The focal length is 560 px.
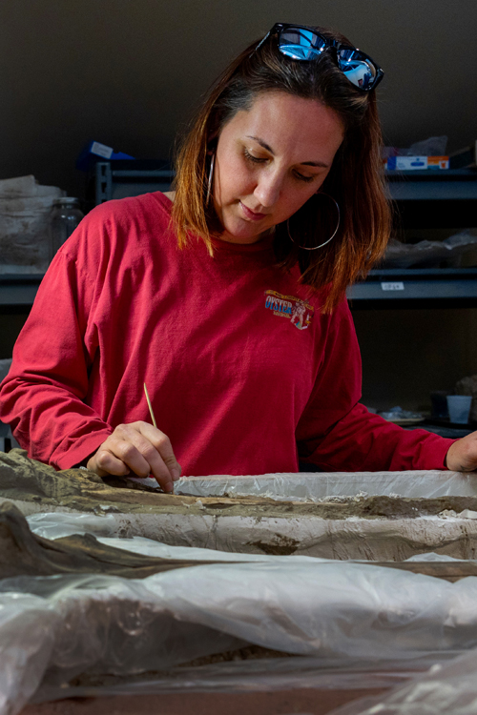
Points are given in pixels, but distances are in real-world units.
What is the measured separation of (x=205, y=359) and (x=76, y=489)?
43 centimetres

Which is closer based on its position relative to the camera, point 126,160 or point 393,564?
point 393,564

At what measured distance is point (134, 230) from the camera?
105 centimetres

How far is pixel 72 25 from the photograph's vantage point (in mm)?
2053

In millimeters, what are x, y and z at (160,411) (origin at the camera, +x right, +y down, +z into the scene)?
(-142, 98, 1019)

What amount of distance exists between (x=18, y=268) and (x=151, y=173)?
637mm

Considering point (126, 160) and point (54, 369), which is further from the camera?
point (126, 160)

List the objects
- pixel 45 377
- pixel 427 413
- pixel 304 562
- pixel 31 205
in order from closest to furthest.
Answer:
pixel 304 562 → pixel 45 377 → pixel 31 205 → pixel 427 413

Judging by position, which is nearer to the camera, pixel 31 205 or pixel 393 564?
pixel 393 564

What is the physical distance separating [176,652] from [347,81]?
893 millimetres

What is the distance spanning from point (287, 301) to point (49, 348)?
47 centimetres

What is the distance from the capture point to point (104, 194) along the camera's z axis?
2.15 m

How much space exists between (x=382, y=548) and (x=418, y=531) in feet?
0.16

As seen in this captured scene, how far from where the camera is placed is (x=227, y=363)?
1.05 meters

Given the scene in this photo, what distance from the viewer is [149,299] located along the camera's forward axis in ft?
3.36

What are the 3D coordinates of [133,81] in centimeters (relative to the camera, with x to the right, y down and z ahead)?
(-44, -116, 234)

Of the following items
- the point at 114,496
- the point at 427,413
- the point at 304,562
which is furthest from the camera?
the point at 427,413

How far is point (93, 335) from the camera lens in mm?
984

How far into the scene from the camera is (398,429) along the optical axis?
1122mm

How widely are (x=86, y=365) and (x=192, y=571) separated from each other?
0.71 meters

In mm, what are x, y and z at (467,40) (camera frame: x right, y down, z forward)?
(899, -1243, 2189)

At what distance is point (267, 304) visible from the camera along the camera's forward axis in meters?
1.11

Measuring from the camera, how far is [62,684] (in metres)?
0.32
